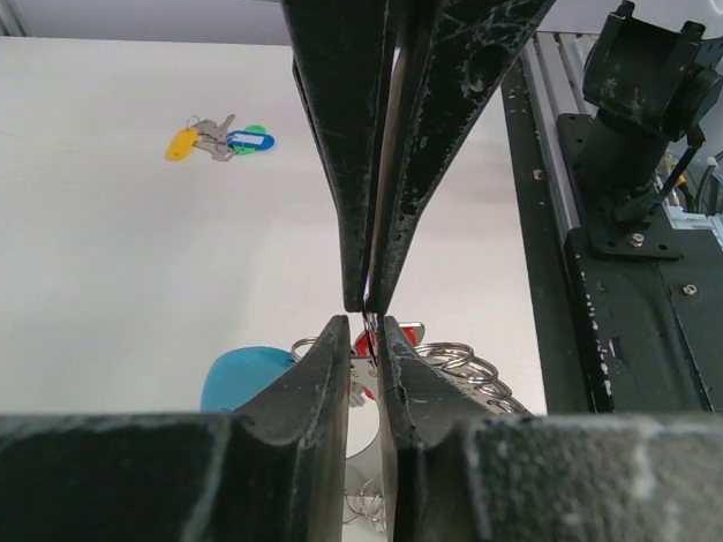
The lateral shift required before the jaws line up with the yellow key is 188 millimetres to the left.
The remaining forward travel before the fingers are even with the yellow key is 338 millimetres.
